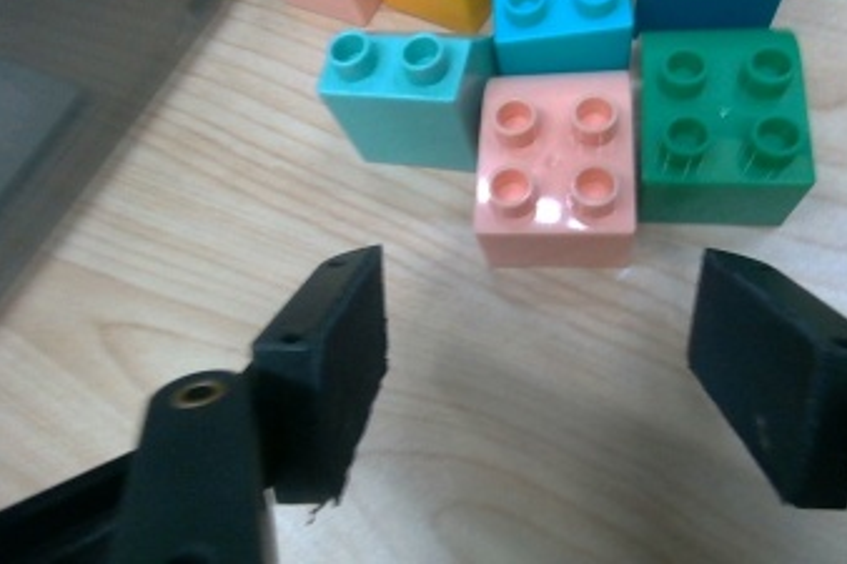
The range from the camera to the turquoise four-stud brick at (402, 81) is 113 mm.
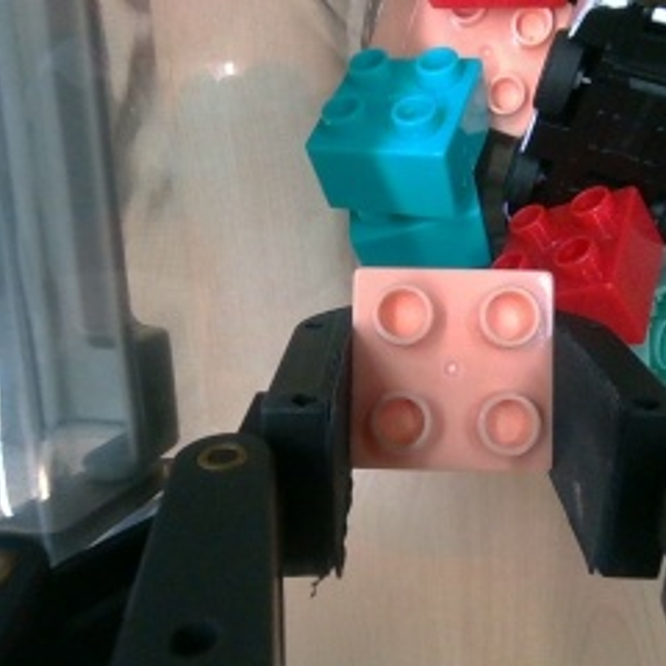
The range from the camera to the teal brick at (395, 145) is 122 mm.
